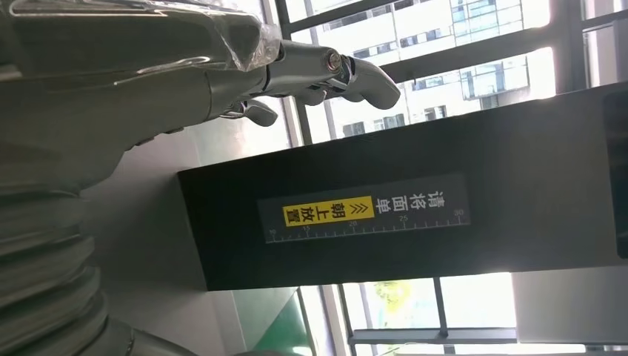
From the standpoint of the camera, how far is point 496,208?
273mm

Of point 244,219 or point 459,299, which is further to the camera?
point 459,299

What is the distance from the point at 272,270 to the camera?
1.131 feet

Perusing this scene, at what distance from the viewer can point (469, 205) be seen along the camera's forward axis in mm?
279

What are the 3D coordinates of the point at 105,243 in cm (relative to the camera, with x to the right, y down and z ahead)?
(-17.0, 5.1, 26.0)

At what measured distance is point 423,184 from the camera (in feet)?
0.942

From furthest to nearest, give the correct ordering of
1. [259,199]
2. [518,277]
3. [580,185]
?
[518,277] > [259,199] > [580,185]

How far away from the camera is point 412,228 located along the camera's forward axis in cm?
29.6

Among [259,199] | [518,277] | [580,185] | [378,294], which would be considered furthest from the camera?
[378,294]

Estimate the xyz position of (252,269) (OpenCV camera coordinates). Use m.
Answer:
(-0.067, 0.097, 0.351)

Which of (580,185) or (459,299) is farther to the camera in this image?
(459,299)

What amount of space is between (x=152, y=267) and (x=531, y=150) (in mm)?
350

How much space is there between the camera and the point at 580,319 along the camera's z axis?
2.077 meters

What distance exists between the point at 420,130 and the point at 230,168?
0.633 feet

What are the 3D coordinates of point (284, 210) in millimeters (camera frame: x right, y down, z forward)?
(-30, 30, 330)

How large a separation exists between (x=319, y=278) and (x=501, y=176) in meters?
0.194

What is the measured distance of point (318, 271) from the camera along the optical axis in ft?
1.081

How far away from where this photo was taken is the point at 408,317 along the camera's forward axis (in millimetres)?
2939

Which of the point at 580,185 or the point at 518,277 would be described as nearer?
the point at 580,185

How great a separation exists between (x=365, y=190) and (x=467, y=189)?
0.089 m

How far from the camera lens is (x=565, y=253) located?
0.263m

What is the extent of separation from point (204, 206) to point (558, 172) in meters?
0.336

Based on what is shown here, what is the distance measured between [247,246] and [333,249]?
96 mm
